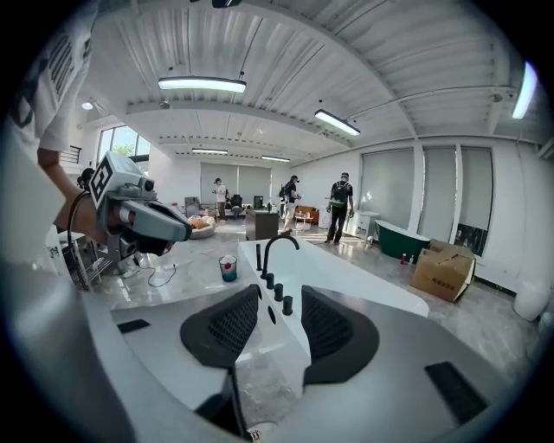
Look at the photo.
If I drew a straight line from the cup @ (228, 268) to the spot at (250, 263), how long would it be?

about 0.76 m

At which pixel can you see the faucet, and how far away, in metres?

(267, 252), 0.76 m

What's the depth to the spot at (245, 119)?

about 2.60 m

